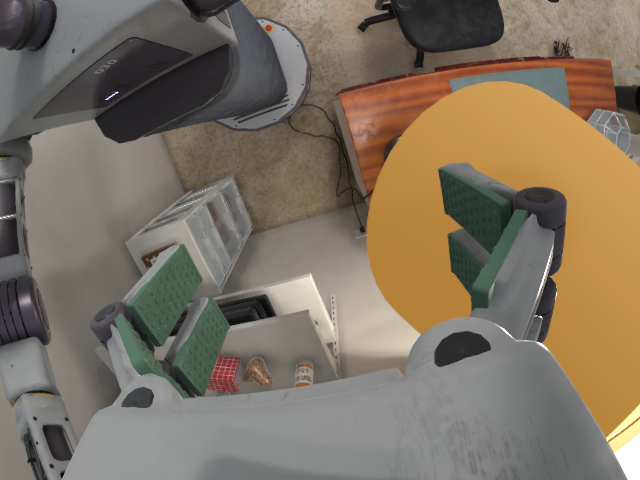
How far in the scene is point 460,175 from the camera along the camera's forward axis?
9.6 cm

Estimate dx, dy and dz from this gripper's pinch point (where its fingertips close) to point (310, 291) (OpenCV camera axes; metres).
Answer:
(-0.025, 0.124, 0.631)

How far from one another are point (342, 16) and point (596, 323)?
1760mm

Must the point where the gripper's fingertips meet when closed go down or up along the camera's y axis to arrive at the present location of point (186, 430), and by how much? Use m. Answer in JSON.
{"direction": "down", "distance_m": 0.020}

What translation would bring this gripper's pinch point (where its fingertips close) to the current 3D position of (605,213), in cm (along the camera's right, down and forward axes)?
(20.7, -2.7, 1.9)

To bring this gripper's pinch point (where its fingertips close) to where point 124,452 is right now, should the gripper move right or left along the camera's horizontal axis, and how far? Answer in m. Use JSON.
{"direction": "left", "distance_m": 0.030}

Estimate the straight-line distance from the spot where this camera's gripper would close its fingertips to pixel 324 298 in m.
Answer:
0.96

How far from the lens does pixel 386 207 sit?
365 mm

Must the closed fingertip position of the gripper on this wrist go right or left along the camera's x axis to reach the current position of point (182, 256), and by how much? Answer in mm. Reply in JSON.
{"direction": "left", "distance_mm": 60}

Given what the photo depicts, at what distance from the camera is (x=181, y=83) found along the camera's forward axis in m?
0.44

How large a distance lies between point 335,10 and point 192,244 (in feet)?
4.68

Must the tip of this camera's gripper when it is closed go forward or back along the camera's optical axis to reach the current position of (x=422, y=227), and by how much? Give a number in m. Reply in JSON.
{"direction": "forward", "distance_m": 0.173}

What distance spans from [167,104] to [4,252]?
14.72 inches

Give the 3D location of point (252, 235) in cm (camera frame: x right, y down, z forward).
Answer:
(-43.3, -2.9, 189.7)

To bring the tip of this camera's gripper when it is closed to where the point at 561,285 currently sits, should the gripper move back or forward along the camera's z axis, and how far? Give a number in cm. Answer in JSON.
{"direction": "forward", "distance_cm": 3.1}

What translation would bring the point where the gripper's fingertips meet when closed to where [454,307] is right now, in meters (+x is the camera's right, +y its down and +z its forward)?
(0.126, 0.056, 0.130)

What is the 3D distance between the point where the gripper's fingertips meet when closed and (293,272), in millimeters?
1192

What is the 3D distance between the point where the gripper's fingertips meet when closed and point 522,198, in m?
0.08

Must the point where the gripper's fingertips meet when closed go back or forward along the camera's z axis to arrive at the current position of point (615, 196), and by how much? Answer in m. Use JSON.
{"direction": "forward", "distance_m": 0.019}

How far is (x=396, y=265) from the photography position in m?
0.36
